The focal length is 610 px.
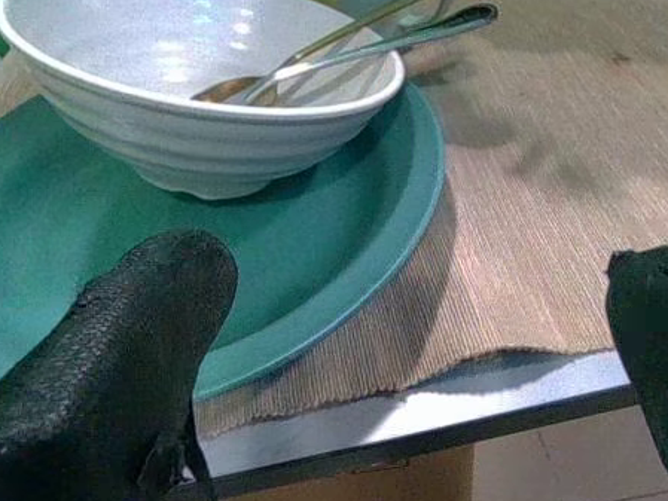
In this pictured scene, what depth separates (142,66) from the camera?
284 millimetres

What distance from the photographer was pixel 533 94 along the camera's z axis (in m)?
0.311

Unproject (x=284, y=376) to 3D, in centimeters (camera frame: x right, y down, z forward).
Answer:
(-1.7, 4.5, 21.9)

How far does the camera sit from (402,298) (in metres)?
0.232

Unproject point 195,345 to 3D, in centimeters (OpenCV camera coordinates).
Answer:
(-2.0, 1.3, 8.9)

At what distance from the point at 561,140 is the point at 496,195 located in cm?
5.2

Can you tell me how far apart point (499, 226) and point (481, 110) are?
85mm

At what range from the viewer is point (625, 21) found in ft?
1.142

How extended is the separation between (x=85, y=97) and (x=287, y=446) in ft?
0.424

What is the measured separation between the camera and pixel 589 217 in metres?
0.248

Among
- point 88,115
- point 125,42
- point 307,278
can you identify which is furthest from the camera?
point 125,42

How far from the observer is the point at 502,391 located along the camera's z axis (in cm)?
20.3

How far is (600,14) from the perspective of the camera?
0.357 metres

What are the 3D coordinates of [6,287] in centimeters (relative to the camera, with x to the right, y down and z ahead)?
(-12.8, 1.4, 24.5)

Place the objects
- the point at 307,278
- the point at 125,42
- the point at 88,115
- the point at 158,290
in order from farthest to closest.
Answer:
the point at 125,42 → the point at 307,278 → the point at 88,115 → the point at 158,290

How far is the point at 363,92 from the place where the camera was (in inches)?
10.29

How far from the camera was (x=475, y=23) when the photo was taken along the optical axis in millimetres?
266

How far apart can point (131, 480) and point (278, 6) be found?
0.853 ft

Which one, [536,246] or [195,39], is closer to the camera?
[536,246]

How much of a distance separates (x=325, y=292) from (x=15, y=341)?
4.46 inches

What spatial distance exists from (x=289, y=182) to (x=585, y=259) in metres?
0.129

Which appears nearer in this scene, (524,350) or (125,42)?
(524,350)

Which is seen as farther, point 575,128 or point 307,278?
point 575,128
